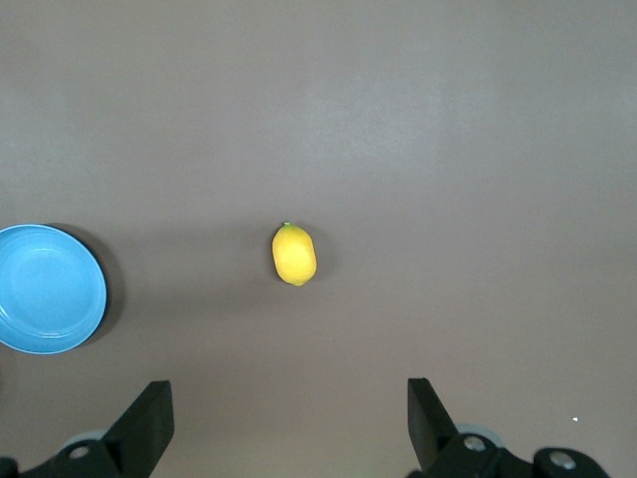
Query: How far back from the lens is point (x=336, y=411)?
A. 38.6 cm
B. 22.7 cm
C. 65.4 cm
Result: C. 65.4 cm
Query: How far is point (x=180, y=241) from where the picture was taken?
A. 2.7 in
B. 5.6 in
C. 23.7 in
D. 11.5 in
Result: C. 23.7 in
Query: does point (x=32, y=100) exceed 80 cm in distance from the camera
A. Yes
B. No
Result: B. No
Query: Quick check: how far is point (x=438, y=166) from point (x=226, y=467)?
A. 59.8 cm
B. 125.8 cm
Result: A. 59.8 cm
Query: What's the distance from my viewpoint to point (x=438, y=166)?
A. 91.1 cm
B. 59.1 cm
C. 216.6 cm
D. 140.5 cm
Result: B. 59.1 cm
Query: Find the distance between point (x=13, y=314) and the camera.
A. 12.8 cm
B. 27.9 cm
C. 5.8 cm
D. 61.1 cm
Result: D. 61.1 cm
